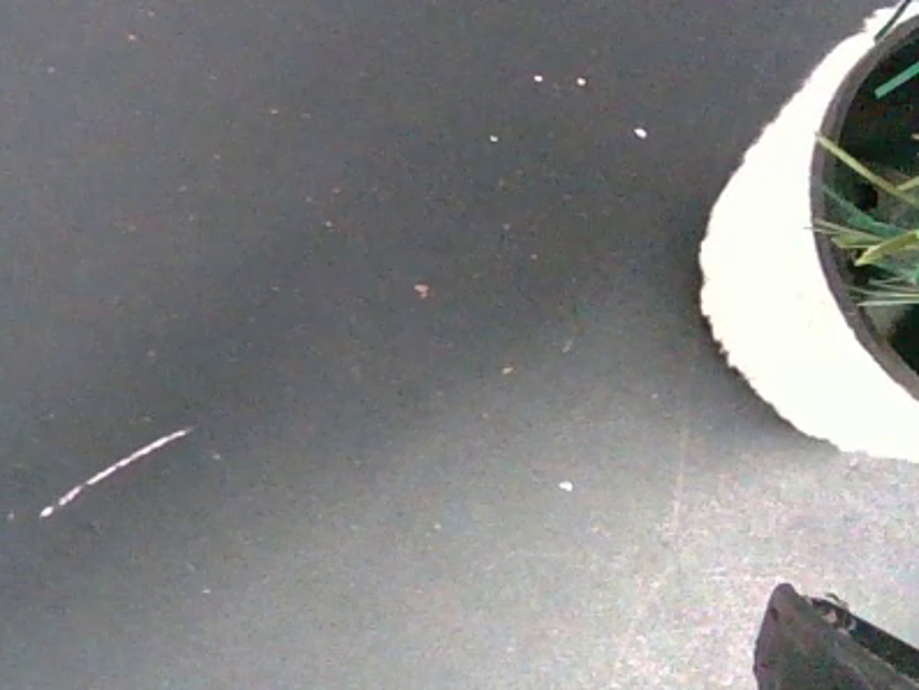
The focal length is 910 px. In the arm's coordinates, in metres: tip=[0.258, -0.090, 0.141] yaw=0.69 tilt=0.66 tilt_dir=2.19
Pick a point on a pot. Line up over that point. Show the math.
Pot: at (857, 376)
Spot straight below the gripper: (313, 579)
Offset right in the image ≈ 0.109 m
Offset up in the image ≈ 0.042 m
Image right, in the arm's axes = (cos(yaw), sin(yaw)) = (cos(0.69), sin(0.69)) = (0.771, 0.637)
Image up, in the arm's axes = (-sin(yaw), cos(yaw)) = (-0.637, 0.771)
Move = offset right · image right + offset up · image up = 0.109 · (0.771, 0.637) + 0.042 · (-0.637, 0.771) = (0.057, 0.102) m
Goal = tip + move = (0.258, -0.090) + (0.057, 0.102) = (0.315, 0.012) m
Length of the move = √(0.057² + 0.102²) = 0.117 m
Lined up to begin with (within 0.02 m)? 0.117 ≥ 0.02, so no
